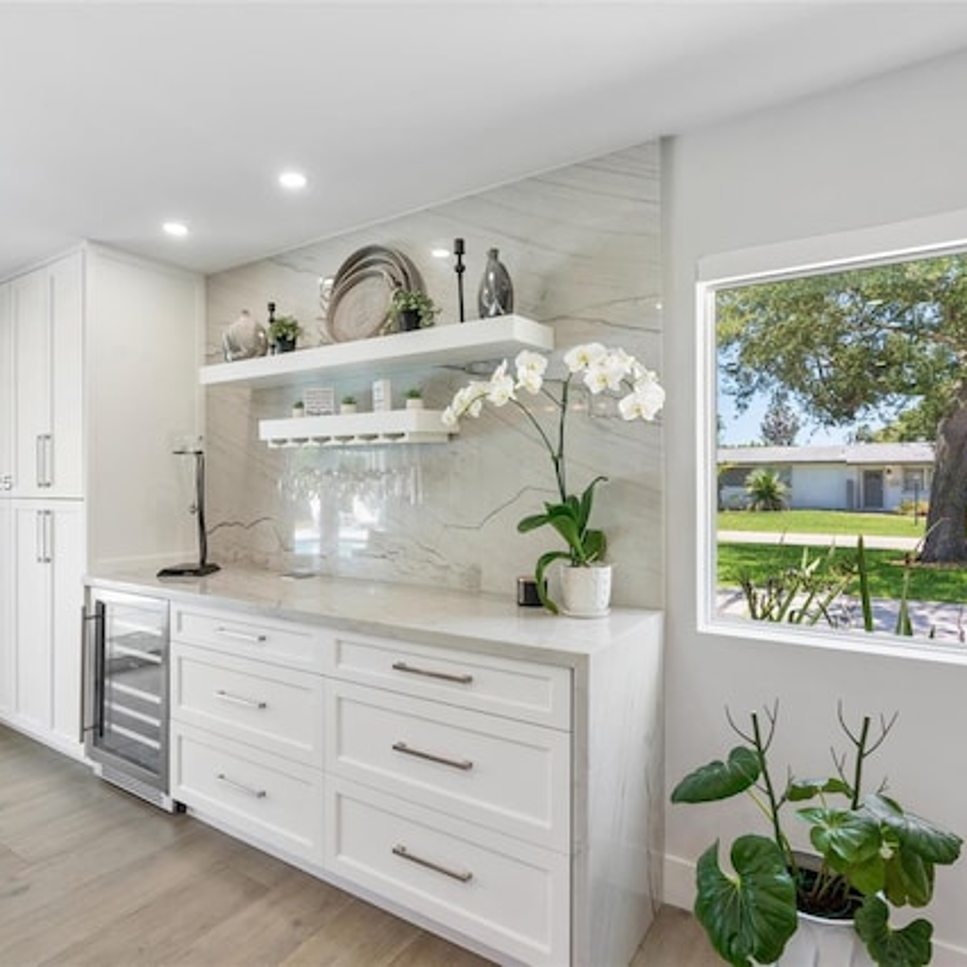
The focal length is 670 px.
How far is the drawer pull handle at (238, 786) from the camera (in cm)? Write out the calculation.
Endpoints: (215, 775), (267, 796)
Actual span ~ 19.5 cm
Span in the image = sqrt((267 - 215)**2 + (796 - 775)**2) = 56 px
Depth = focal length * actual span / span in the image = 670 * 19.5 / 56 = 233.3 cm
